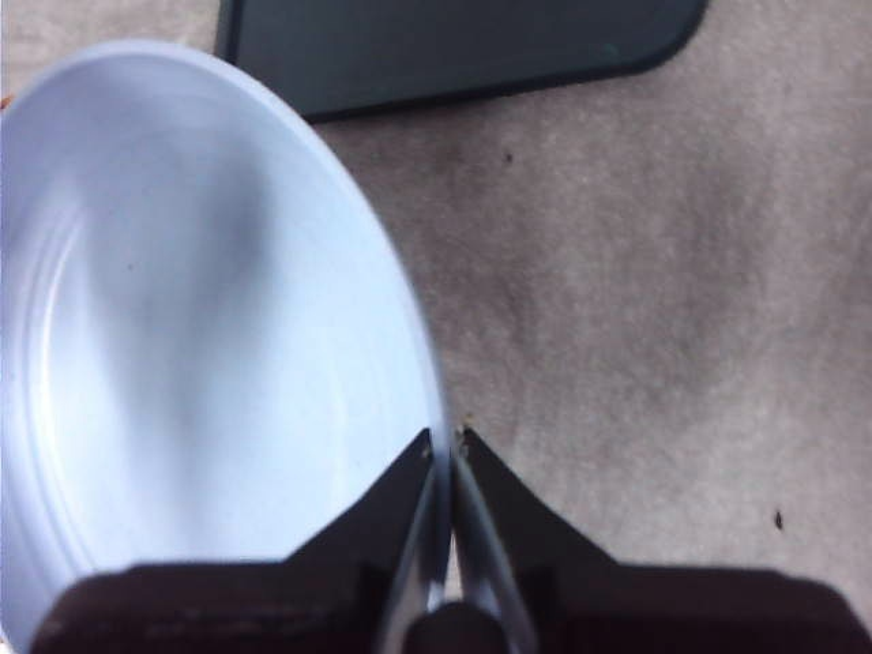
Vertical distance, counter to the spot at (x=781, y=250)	0 cm
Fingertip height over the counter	12 cm
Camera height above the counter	23 cm
